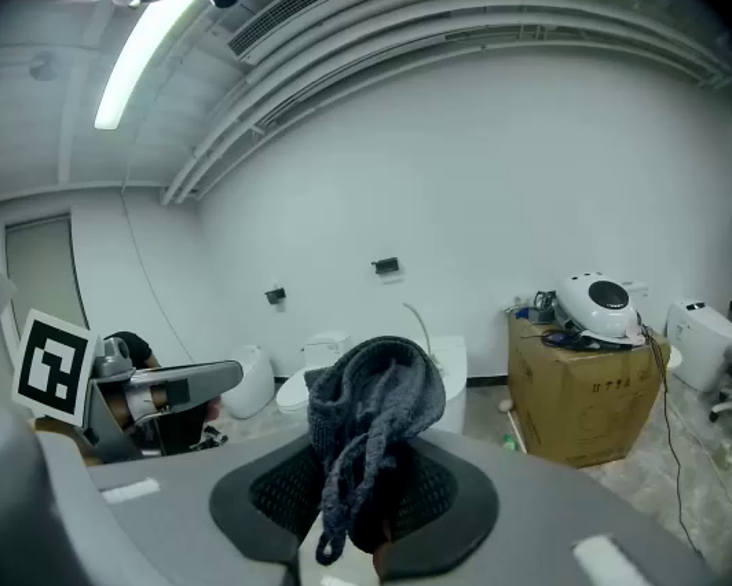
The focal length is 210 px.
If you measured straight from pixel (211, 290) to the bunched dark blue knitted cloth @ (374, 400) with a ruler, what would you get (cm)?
~300 centimetres.
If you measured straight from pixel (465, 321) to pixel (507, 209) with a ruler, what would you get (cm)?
~82 centimetres.
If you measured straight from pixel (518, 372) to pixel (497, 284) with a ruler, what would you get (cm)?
~60 centimetres.
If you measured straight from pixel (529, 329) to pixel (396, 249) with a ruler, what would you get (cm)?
~99 centimetres.
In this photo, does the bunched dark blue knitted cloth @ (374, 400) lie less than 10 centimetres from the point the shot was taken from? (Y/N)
Y.
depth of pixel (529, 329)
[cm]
~90 centimetres.
